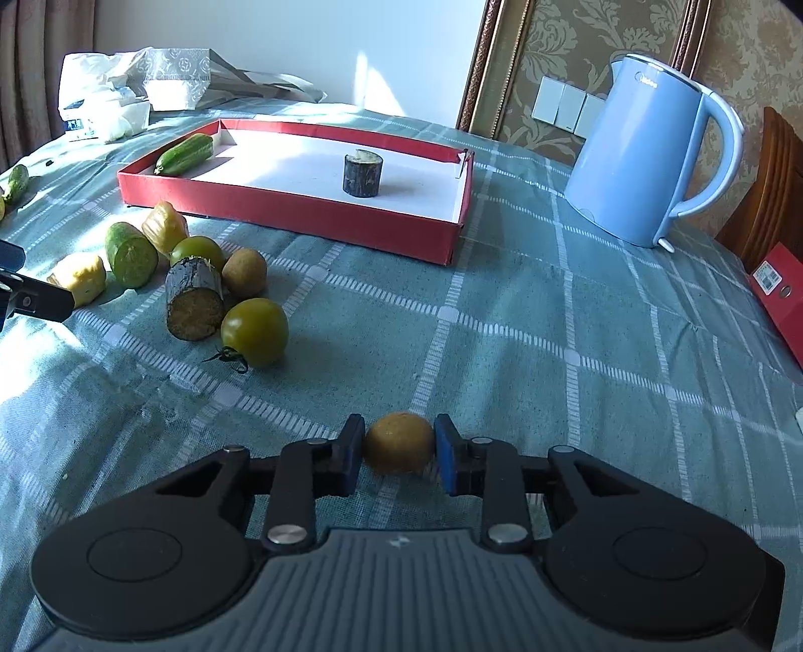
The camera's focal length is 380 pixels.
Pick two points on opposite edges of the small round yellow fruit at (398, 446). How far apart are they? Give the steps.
Real size ≈ 2.3 cm
Edge pixels: (398, 412), (398, 473)
Apparent size = 473 - 412 = 61 px
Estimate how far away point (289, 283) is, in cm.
23.3
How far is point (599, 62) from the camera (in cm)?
47.7
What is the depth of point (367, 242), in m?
0.266
